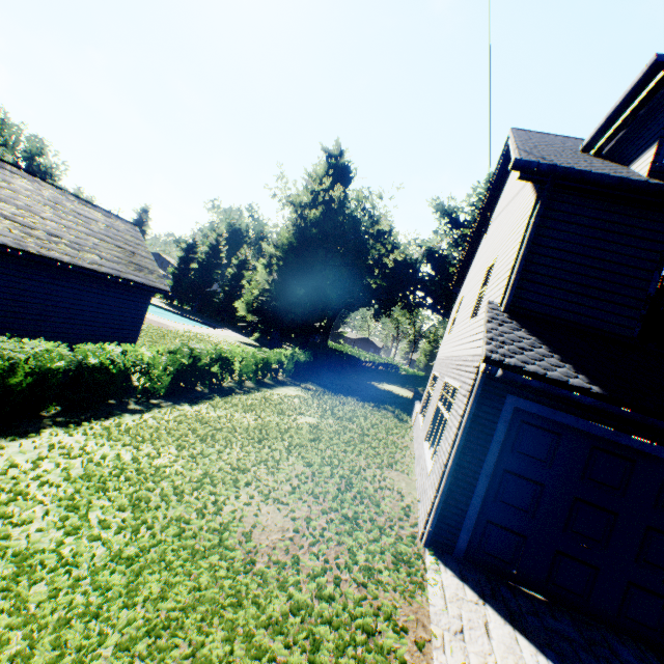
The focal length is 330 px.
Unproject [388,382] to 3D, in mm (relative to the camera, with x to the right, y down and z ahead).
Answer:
(6562, 5840, 38531)

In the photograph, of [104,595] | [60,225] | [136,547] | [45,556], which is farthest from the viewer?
[60,225]

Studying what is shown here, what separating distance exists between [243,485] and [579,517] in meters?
5.93

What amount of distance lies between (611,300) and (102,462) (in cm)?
949

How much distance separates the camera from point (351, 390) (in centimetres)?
2598

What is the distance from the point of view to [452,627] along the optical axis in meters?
4.20

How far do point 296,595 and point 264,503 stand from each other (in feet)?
7.04

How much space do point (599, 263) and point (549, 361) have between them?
7.43 ft

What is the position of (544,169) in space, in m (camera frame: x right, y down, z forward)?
(3.57, -2.73, 5.59)

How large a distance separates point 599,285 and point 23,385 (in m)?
11.2

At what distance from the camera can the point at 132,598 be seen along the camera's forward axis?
3600 mm

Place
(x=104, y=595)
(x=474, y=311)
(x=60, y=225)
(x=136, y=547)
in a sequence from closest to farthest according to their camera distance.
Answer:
(x=104, y=595) < (x=136, y=547) < (x=474, y=311) < (x=60, y=225)

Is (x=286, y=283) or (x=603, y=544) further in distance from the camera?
(x=286, y=283)

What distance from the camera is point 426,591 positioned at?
185 inches

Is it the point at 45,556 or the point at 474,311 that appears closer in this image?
the point at 45,556

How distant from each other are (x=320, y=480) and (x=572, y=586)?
4.65 metres

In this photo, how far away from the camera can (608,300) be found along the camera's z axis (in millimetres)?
5590

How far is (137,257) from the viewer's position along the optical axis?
13555 mm

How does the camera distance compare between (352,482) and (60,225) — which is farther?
(60,225)

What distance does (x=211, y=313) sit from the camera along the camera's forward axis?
54188 mm

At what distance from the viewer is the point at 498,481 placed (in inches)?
228

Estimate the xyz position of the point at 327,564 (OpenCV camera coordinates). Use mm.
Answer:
(-67, 3360, 4789)

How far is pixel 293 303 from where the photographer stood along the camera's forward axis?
37875 mm
